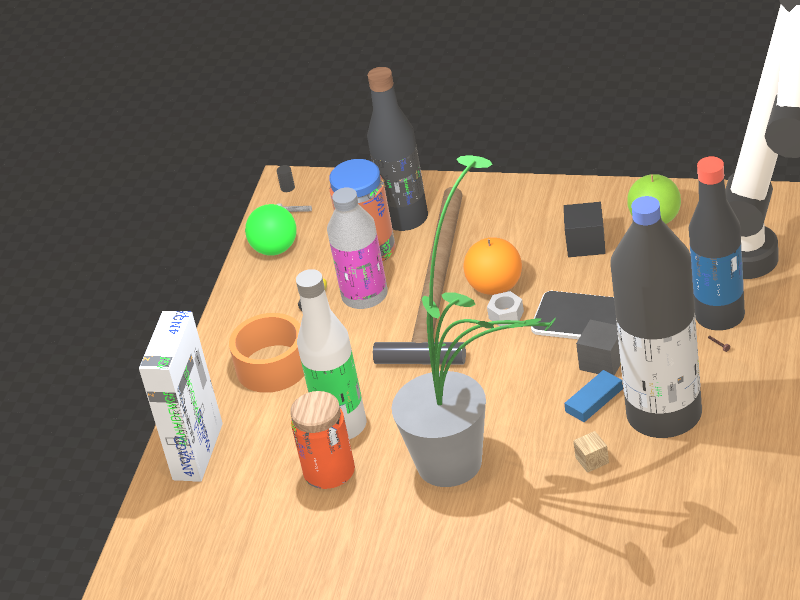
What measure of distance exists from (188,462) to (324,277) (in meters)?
0.374

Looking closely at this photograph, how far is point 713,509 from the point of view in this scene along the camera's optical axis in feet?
8.069

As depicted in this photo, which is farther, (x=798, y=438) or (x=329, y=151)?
(x=329, y=151)

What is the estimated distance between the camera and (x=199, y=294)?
3986 millimetres

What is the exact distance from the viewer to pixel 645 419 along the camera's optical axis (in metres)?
2.541

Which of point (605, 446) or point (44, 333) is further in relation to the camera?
point (44, 333)

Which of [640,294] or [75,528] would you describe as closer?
[640,294]

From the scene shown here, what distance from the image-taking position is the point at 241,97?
174.04 inches

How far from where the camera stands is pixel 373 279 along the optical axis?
9.086 ft

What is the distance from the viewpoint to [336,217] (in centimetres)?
272.1

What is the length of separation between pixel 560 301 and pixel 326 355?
355 mm

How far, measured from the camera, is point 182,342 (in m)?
2.526

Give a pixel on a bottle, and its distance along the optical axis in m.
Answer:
(656,325), 2.436 m

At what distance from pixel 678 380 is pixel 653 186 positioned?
379 millimetres

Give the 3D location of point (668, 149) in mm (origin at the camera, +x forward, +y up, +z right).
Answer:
(4105, 278, 496)

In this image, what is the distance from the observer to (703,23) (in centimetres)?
438.5

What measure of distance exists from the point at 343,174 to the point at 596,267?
0.338 m

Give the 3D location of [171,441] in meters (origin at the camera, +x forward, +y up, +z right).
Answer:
(2.567, -0.163, -0.264)
